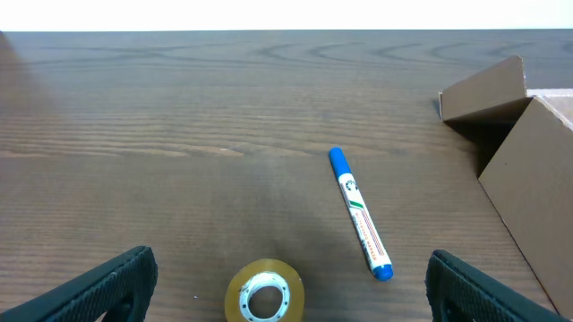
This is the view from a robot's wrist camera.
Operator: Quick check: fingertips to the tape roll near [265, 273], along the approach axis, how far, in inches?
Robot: around 3.4 inches
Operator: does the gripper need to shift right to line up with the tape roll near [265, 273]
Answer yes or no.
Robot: no
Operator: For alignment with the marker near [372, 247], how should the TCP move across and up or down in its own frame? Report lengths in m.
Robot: right: 0.068 metres, down: 0.092 metres
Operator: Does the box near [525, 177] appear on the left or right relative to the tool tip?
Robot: right
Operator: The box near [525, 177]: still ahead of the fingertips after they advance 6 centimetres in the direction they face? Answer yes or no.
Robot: yes
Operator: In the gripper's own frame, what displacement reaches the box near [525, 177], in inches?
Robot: right: 7.7 inches, down: 1.7 inches, forward: 5.3 inches
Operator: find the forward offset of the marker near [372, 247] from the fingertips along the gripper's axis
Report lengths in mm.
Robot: around 109 millimetres
